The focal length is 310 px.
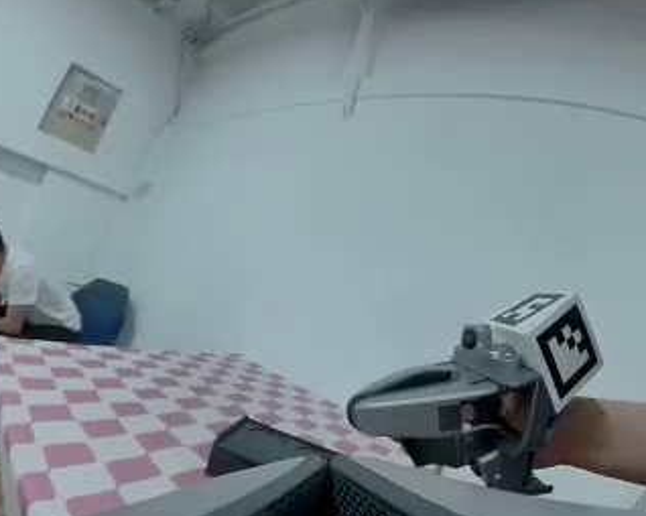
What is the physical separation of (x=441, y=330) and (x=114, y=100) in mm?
2734

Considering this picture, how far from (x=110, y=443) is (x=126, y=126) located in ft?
8.298

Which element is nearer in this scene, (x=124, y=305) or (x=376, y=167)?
(x=376, y=167)

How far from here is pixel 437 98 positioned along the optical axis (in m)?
1.266

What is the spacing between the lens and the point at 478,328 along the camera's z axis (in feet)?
0.774

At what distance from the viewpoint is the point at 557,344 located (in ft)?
0.570

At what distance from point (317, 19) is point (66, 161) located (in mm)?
2008

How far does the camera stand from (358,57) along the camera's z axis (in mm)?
1493

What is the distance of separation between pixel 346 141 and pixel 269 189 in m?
0.456

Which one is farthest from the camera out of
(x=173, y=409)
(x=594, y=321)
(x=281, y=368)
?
(x=281, y=368)

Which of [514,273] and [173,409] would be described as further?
[514,273]

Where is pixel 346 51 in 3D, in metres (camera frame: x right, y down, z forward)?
(0.128, -1.175, 1.609)

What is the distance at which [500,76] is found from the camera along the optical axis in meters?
1.157

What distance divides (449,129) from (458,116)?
0.071 m

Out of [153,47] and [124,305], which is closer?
[124,305]

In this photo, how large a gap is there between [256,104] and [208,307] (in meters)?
1.269

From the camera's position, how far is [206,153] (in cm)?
195.2

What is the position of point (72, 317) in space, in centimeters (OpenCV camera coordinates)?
(-139.4, 29.2, 140.5)

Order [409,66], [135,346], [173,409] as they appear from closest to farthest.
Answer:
1. [173,409]
2. [409,66]
3. [135,346]

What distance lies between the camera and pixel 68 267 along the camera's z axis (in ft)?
6.424

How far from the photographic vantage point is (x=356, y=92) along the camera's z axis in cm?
146.9

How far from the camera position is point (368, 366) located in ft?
3.581

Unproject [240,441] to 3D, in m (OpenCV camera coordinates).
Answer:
(-0.155, 0.337, 0.495)
